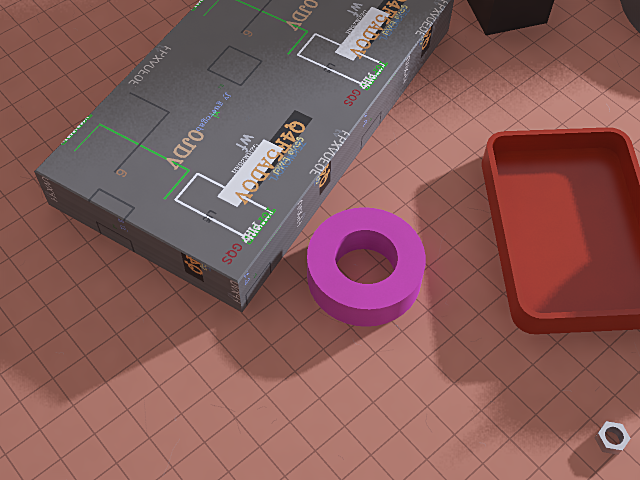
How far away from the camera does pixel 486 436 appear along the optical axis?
1.346 feet

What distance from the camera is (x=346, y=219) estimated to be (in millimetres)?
451

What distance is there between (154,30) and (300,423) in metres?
0.275

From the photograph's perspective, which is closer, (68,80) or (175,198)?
(175,198)

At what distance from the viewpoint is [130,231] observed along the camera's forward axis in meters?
0.441

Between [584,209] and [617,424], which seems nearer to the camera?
[617,424]

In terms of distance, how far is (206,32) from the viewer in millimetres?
503

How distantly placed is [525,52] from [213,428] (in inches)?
11.92

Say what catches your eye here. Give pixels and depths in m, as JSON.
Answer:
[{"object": "nut", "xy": [615, 430], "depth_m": 0.409}]

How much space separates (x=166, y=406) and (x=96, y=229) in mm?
109

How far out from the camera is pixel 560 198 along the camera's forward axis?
0.480 metres

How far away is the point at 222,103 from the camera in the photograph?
1.558ft

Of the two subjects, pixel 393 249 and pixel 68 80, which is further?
pixel 68 80

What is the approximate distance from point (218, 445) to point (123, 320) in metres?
0.083

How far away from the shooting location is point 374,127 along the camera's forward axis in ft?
1.646

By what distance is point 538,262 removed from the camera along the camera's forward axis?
18.02 inches

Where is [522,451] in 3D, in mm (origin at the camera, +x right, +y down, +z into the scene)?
(95, 99, 407)

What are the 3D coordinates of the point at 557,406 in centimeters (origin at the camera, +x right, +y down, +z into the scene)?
(11.4, 8.0, 41.9)
